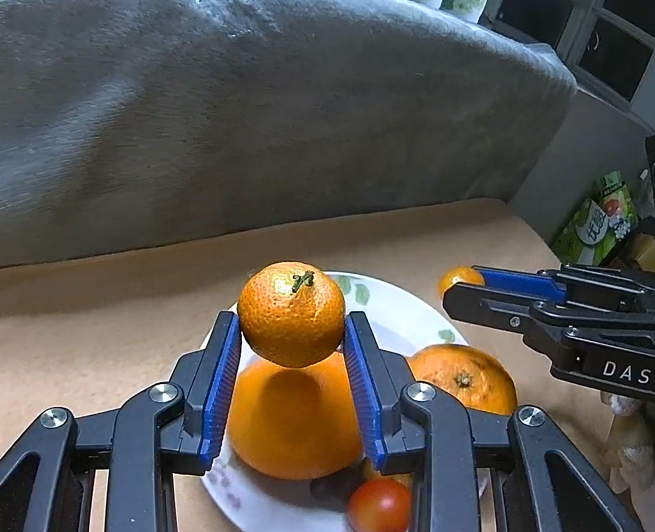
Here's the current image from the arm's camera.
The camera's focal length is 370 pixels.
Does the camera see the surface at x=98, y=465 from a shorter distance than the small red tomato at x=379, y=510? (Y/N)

Y

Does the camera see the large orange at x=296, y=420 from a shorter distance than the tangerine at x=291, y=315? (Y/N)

N

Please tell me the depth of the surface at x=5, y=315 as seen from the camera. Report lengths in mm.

170 mm

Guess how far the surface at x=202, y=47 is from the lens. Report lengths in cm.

14.5 cm

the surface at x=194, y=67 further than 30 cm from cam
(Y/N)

N

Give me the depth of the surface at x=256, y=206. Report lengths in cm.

24.6 cm

